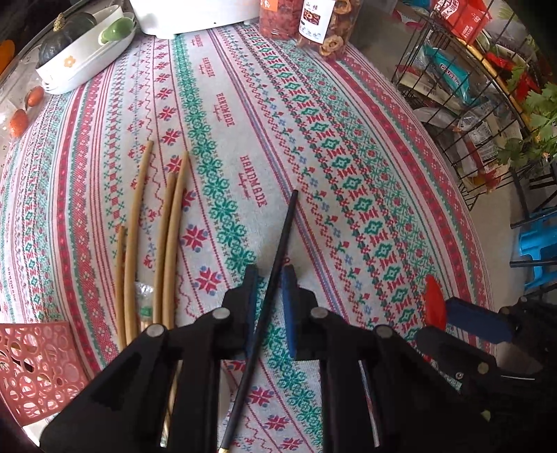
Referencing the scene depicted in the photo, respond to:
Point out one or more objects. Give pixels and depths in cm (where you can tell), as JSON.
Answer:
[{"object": "dark green squash", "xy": [65, 35]}, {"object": "red perforated basket", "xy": [38, 365]}, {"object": "patterned tablecloth", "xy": [347, 139], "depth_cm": 15.7}, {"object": "black chopstick", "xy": [275, 271], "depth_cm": 12.6}, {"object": "white oval dish", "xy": [83, 59]}]

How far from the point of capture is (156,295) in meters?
0.11

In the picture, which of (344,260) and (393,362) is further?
(344,260)

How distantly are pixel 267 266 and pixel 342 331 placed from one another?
0.222ft

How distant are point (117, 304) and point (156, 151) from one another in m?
0.12

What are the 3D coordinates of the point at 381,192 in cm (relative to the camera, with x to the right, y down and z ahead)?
(8.4, -2.0, 14.5)

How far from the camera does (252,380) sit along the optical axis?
10.5 centimetres

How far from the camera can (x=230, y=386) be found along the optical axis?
10.3cm

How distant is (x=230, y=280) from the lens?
0.402 feet

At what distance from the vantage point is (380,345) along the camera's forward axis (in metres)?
0.06

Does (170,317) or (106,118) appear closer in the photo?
(170,317)

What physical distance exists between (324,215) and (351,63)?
0.20 metres

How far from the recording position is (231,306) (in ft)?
0.28

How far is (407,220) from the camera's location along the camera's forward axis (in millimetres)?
140

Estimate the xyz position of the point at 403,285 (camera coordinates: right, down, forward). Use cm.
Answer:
(9.7, 4.8, 12.7)

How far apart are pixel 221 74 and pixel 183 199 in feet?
0.43

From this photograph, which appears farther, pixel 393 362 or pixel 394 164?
pixel 394 164

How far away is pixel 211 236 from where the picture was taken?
0.13 m
